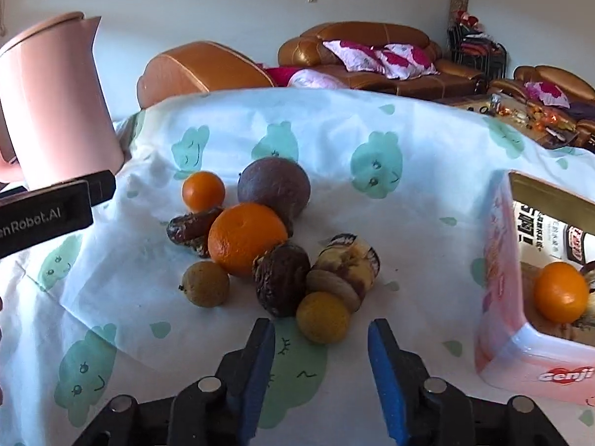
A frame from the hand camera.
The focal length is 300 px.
How far should the jaws open to grab the yellow fruit?
Answer: ~2.7 centimeters.
Tell me the distance between the pink box @ (563, 366) and the orange @ (561, 292).
Answer: ~5.5 centimeters.
Depth to the orange, please.
Answer: ~13.3 centimeters.
